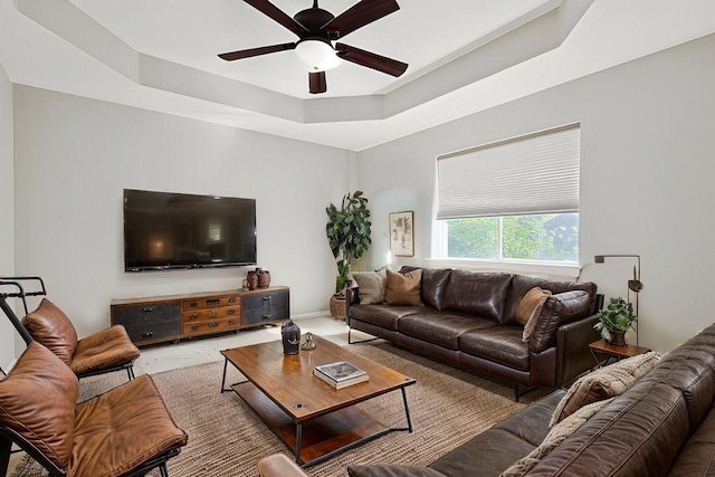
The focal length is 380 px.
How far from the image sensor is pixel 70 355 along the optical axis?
2.80m

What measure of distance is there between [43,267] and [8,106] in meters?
1.61

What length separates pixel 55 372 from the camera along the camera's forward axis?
1.80 metres

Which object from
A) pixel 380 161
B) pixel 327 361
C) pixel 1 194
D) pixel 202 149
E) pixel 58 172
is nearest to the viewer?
pixel 327 361

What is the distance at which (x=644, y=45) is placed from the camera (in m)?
2.97

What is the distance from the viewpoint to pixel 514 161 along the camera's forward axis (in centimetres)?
420

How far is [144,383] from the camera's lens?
2145 mm

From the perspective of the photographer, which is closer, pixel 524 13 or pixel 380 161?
pixel 524 13

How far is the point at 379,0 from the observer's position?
2264 millimetres

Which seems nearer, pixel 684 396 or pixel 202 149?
pixel 684 396

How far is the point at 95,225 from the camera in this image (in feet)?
14.0

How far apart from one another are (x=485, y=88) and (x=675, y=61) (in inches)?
58.5

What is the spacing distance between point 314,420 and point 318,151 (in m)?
4.47

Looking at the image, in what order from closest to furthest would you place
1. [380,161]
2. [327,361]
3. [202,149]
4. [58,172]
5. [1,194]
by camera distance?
[327,361] → [1,194] → [58,172] → [202,149] → [380,161]

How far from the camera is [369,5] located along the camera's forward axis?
232 centimetres

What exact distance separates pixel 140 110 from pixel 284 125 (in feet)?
5.66

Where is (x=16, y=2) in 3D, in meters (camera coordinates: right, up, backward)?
(-2.32, 1.60, -2.56)

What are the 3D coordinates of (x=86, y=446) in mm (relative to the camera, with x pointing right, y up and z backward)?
(-1174, -901, -1631)

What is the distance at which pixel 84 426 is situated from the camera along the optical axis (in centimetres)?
182

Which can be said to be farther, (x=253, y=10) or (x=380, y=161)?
(x=380, y=161)

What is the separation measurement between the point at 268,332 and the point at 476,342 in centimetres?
295

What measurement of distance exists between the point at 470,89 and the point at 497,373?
8.97 ft

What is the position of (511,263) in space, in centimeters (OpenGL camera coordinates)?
(173, -28, -424)
